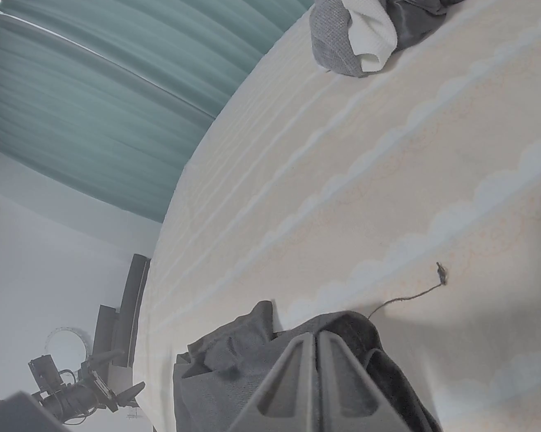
the spot at x=153, y=359 distance from lens - 49 cm
depth reading for the spot at x=485, y=264 - 6 cm
the spot at x=424, y=300 camera distance - 8 cm
the spot at x=503, y=270 camera distance - 5 cm
the spot at x=164, y=400 distance from lens - 34 cm
the spot at x=137, y=163 camera range - 188 cm
the spot at x=410, y=294 observed depth - 9 cm
